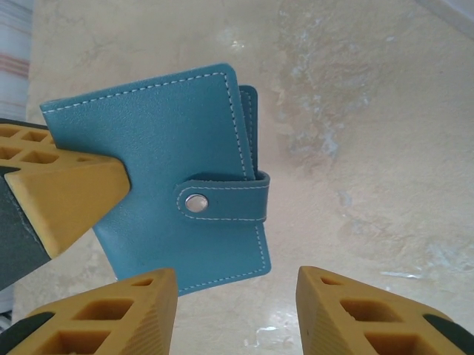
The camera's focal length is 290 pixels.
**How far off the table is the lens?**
23.9 cm

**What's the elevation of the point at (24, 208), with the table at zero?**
19.4 cm

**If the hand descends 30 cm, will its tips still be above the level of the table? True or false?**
false

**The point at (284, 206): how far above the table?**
0.0 cm

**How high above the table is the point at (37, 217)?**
19.0 cm

